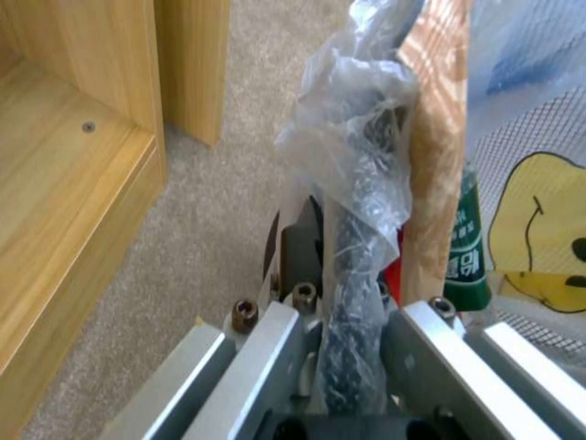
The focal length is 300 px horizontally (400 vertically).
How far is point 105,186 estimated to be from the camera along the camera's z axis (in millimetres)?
344

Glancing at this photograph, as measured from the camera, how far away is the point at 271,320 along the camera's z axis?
0.294 feet

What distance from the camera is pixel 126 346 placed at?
36.9 centimetres

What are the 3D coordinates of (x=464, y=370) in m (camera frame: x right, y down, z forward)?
(0.042, 0.027, 0.071)

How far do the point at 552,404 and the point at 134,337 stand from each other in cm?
41.0

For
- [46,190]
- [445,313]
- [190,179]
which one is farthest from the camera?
[190,179]

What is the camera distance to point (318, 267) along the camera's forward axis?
0.113m

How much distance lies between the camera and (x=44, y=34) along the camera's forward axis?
347mm

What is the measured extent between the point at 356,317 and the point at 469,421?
0.122 feet

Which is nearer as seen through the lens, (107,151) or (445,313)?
(445,313)

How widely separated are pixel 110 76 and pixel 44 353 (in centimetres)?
24.1

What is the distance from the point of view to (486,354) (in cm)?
8.1

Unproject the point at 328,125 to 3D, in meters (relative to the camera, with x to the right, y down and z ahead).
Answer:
(0.014, -0.027, 0.111)

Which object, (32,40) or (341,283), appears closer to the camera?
(341,283)

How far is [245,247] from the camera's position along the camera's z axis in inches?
18.38

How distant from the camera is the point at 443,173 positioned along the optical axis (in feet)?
0.335

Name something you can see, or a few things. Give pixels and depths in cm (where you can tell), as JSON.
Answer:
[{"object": "green bottle", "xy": [467, 263]}, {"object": "wooden stick", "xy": [437, 153], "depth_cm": 10.0}]

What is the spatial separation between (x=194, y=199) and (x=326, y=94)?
1.302ft
